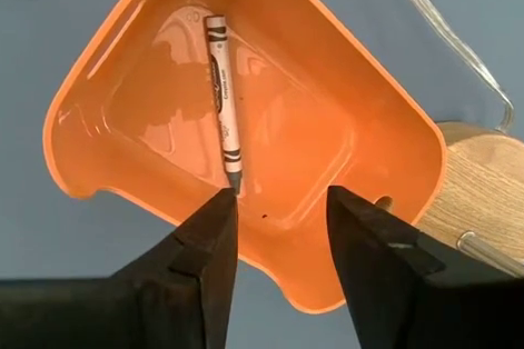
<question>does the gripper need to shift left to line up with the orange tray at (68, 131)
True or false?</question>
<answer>true</answer>
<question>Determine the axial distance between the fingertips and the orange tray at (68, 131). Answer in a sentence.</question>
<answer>Depth-wise, along the approach, the orange tray at (68, 131) lies in front of the fingers by 19 millimetres.</answer>
